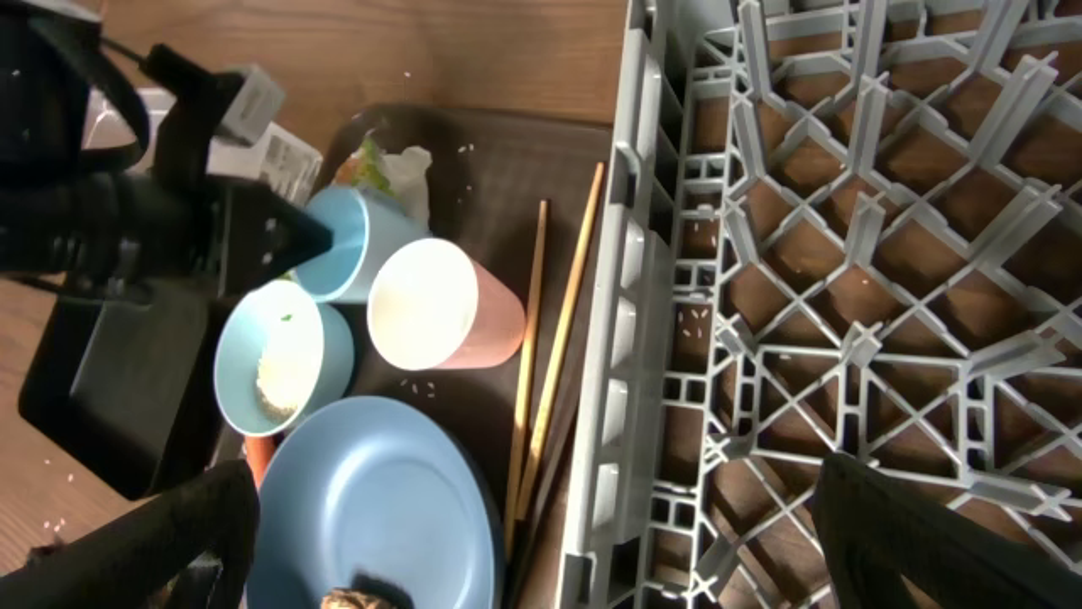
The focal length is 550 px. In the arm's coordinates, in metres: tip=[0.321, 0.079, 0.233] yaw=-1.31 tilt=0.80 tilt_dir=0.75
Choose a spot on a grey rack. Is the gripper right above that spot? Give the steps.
Grey rack: at (678, 195)
Spot straight below the gripper: (723, 468)
Gap right in the picture ≈ -0.013 m
Gap up in the picture ≈ 0.159 m
Picture right, in the arm's axes = (cos(yaw), sin(yaw)) = (cos(-1.31), sin(-1.31)) = (0.258, -0.966)
Picture up, in the arm's axes = (-sin(yaw), cos(yaw)) = (0.966, 0.258)
Move = gap right × picture right + gap up × picture up = -0.013 × (0.258, -0.966) + 0.159 × (0.966, 0.258) = (0.150, 0.054) m
Goal = tip + move = (0.321, 0.079) + (0.150, 0.054) = (0.471, 0.133) m
Length of the move = √(0.150² + 0.054²) = 0.159 m
Lined up (within 0.02 m)? 0.159 ≥ 0.02, so no
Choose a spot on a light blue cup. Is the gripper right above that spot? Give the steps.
Light blue cup: at (369, 225)
Spot straight below the gripper: (723, 468)
Gap right in the picture ≈ -0.190 m
Gap up in the picture ≈ 0.143 m
Picture right, in the arm's axes = (cos(yaw), sin(yaw)) = (cos(-1.31), sin(-1.31)) = (0.258, -0.966)
Picture up, in the arm's axes = (-sin(yaw), cos(yaw)) = (0.966, 0.258)
Move = gap right × picture right + gap up × picture up = -0.190 × (0.258, -0.966) + 0.143 × (0.966, 0.258) = (0.089, 0.220) m
Goal = tip + move = (0.321, 0.079) + (0.089, 0.220) = (0.410, 0.299) m
Length of the move = √(0.089² + 0.220²) = 0.237 m
Lined up (within 0.02 m)? 0.237 ≥ 0.02, so no
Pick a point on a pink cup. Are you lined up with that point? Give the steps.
Pink cup: at (445, 312)
Spot straight below the gripper: (723, 468)
Gap right in the picture ≈ -0.135 m
Gap up in the picture ≈ 0.084 m
Picture right, in the arm's axes = (cos(yaw), sin(yaw)) = (cos(-1.31), sin(-1.31)) = (0.258, -0.966)
Picture up, in the arm's axes = (-sin(yaw), cos(yaw)) = (0.966, 0.258)
Move = gap right × picture right + gap up × picture up = -0.135 × (0.258, -0.966) + 0.084 × (0.966, 0.258) = (0.046, 0.152) m
Goal = tip + move = (0.321, 0.079) + (0.046, 0.152) = (0.367, 0.231) m
Length of the move = √(0.046² + 0.152²) = 0.159 m
Lined up (within 0.02 m)? 0.159 ≥ 0.02, so no
